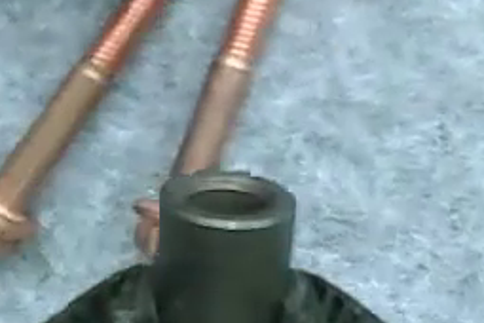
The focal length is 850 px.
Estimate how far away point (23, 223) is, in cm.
19.0
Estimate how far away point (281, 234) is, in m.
0.11
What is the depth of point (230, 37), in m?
0.19
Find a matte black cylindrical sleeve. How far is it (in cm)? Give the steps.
Pixel: (223, 265)
Opposite edges: (155, 303), (279, 320)
Size in pixels = sqrt((279 - 155)**2 + (320 - 303)**2) = 125 px
Actual size ~ 1.7 cm
Distance = focal length * actual size / size in pixels = 850 * 1.7 / 125 = 11.6 cm
